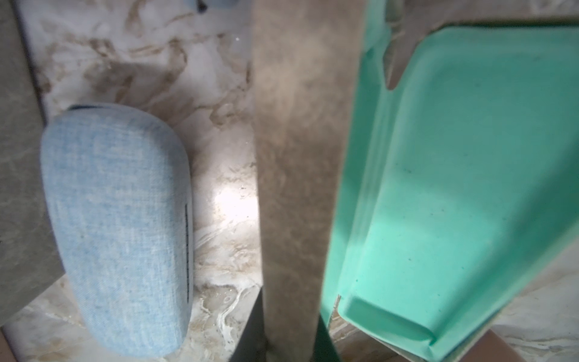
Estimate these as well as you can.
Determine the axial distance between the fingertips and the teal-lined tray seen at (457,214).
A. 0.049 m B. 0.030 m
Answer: B.
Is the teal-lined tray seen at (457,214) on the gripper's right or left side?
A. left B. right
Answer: B.
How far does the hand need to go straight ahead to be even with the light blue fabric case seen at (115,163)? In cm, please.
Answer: 1.5 cm
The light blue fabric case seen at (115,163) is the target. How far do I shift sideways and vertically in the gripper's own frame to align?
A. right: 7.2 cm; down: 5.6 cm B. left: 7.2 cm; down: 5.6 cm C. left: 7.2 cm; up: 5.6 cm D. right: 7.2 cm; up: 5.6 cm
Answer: C.
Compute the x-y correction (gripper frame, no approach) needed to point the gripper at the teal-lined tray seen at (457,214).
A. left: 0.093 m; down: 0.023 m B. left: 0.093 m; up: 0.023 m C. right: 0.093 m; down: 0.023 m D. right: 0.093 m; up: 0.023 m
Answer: D.
